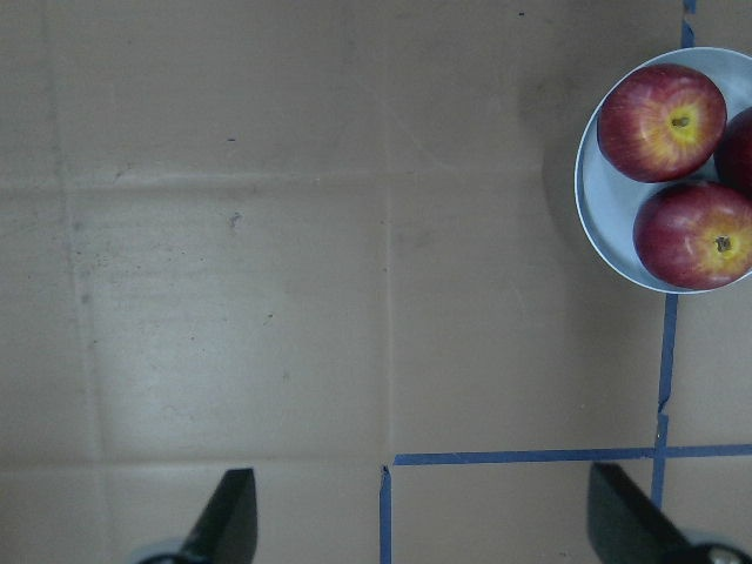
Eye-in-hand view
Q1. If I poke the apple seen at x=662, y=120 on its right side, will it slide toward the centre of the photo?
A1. yes

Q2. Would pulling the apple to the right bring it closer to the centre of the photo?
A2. no

